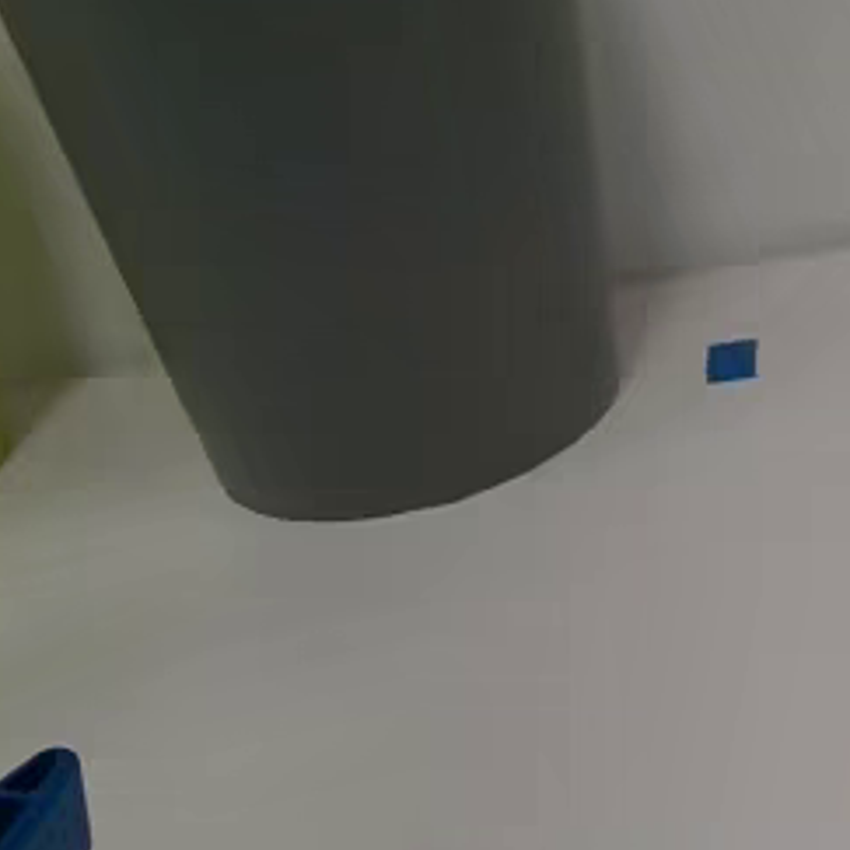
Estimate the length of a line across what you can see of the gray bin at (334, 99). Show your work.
Physical size ≈ 16.3 cm
Edge pixels: (85, 189), (583, 90)
Size in pixels = √((583 − 85)² + (189 − 90)²) = 508 px
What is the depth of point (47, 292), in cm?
64.5
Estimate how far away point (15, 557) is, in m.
0.489
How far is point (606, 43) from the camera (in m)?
0.578
